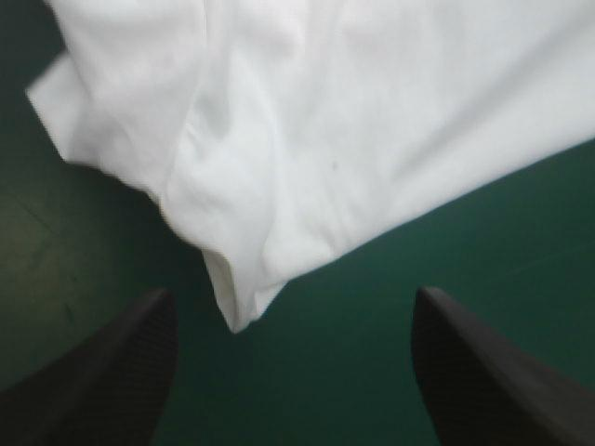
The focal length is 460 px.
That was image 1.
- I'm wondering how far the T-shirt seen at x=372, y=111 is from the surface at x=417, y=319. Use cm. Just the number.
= 11.0
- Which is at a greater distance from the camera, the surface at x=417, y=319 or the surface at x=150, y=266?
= surface at x=150, y=266
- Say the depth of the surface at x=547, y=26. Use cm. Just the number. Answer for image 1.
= 20.6
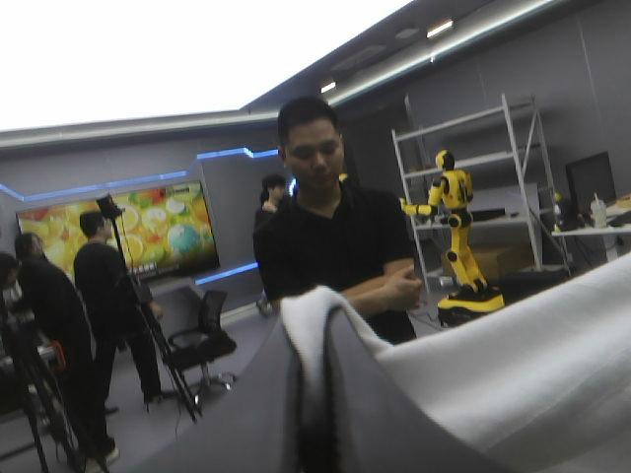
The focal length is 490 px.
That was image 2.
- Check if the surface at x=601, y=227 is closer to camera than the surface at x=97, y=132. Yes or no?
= Yes.
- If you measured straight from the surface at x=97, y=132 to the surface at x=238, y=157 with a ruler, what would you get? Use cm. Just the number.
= 166.0
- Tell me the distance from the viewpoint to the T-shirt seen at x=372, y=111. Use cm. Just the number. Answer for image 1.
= 20.2
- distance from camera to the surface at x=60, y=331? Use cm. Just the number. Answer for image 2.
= 272.9
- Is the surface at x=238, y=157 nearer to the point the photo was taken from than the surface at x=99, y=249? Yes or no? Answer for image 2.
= No.
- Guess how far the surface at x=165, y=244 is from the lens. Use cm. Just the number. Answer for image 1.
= 20.9
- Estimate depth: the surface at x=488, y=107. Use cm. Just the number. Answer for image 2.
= 500.3
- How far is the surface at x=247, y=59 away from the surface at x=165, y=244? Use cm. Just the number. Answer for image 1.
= 9.0
